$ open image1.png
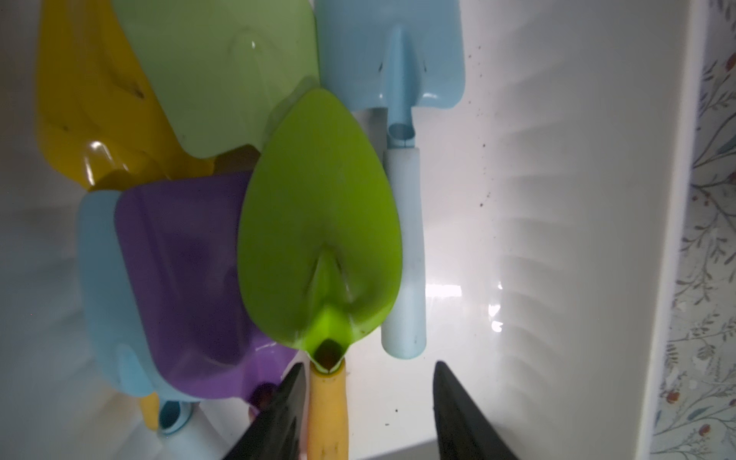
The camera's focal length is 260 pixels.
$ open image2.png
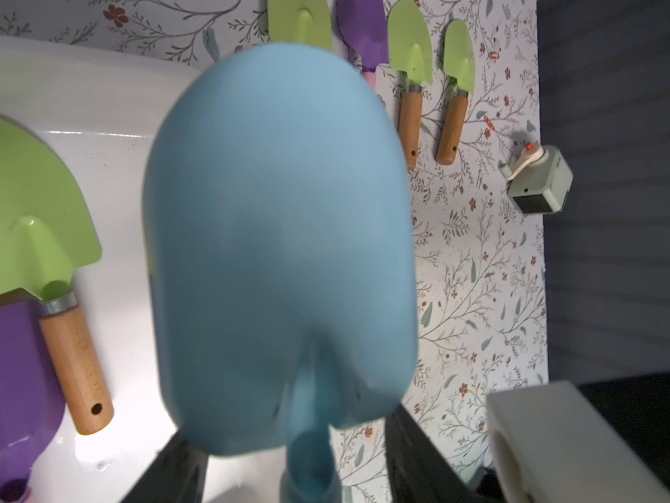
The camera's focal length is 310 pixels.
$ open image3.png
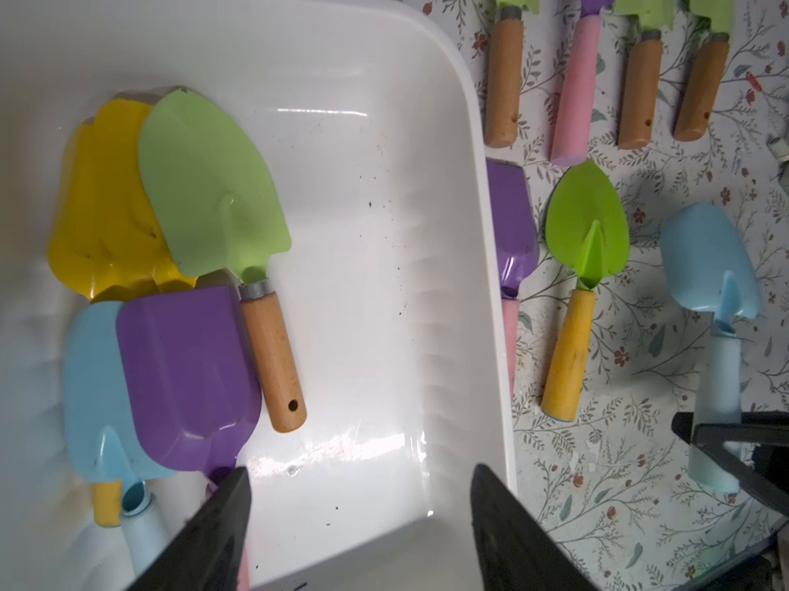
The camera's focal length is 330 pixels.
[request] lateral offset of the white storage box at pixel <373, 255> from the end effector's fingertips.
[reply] Right: 0.010 metres
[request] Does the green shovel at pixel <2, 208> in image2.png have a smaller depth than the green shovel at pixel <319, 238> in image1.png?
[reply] No
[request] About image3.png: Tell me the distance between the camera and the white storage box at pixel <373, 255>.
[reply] 0.233 metres
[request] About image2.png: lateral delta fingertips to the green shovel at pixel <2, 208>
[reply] Left: 0.163 metres
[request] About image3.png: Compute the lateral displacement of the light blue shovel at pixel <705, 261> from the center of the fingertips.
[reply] Right: 0.256 metres
